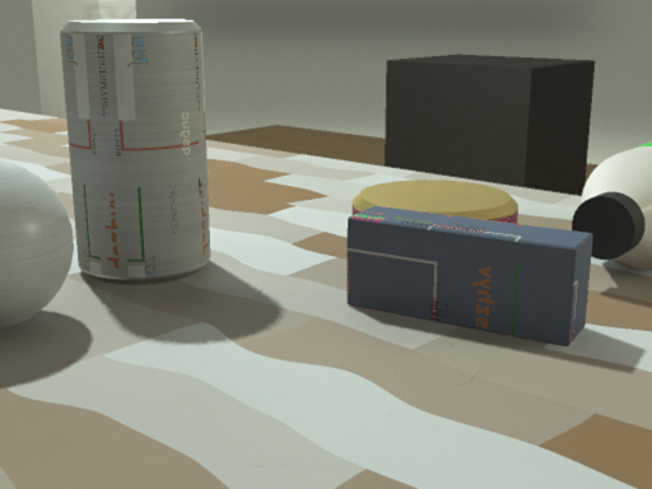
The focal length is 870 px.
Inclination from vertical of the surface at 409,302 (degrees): 0°
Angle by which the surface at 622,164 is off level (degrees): 34°
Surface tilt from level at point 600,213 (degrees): 90°
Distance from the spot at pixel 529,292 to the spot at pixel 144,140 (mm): 183 mm
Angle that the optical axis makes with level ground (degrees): 16°
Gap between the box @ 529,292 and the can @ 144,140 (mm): 84 mm
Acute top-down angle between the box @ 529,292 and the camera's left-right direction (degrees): 30°
